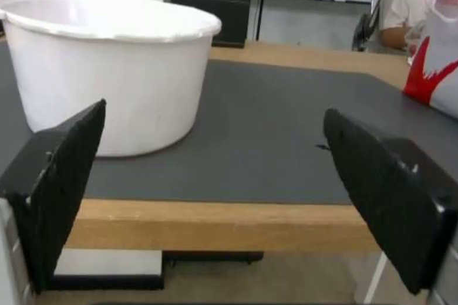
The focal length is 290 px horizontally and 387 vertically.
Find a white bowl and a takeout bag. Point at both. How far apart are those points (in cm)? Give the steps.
White bowl: pixel (110, 70), depth: about 23.1 cm
Takeout bag: pixel (447, 53), depth: about 44.1 cm
Offset in the image plane: about 46.7 cm
Depth offset = 44.1 - 23.1 = 21.0 cm
Straight-line distance = sqrt(offset in the image plane^2 + depth offset^2) = sqrt(46.7^2 + 21.0^2) = 51.2 cm
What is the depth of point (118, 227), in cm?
22.7
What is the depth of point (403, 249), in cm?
8.2
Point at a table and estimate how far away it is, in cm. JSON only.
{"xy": [216, 224], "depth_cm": 23.3}
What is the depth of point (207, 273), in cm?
127.3
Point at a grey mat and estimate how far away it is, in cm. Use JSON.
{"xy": [262, 128], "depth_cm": 35.9}
